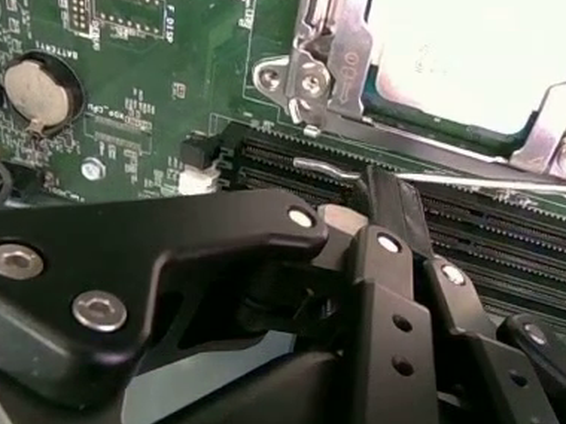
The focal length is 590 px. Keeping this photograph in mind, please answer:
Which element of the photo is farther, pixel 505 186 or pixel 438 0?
pixel 505 186

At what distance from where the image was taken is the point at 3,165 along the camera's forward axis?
0.617 ft

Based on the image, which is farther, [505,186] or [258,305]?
[505,186]

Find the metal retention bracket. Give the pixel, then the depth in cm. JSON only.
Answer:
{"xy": [313, 73], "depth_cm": 15.1}

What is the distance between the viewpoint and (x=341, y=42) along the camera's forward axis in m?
0.144

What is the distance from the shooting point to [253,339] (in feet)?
0.358

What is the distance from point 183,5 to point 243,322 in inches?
3.56

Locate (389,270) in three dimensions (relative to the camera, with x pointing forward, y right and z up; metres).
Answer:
(0.107, 0.020, -0.011)

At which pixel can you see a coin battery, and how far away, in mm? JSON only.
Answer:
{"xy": [40, 90], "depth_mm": 178}

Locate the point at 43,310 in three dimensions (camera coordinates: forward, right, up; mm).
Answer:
(69, -27, -11)

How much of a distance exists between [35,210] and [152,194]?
112 mm

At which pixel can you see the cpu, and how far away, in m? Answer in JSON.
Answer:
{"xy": [483, 14], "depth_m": 0.130}

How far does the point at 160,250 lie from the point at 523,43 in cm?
9.5

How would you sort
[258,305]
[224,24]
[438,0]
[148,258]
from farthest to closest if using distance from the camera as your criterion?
[224,24], [438,0], [258,305], [148,258]

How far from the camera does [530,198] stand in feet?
0.518

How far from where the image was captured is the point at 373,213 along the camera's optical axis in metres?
0.133

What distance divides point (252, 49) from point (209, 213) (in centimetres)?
7.2

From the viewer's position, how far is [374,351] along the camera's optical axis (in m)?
0.080

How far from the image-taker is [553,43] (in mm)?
129

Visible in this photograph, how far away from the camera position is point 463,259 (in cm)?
17.3
